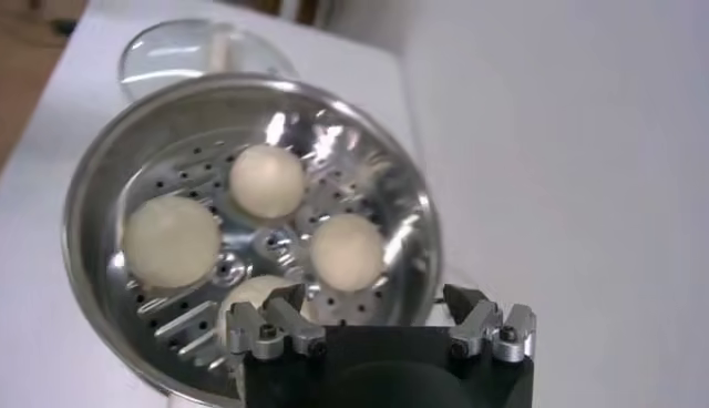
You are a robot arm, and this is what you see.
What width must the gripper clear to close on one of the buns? about 7.3 cm
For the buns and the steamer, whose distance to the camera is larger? the buns
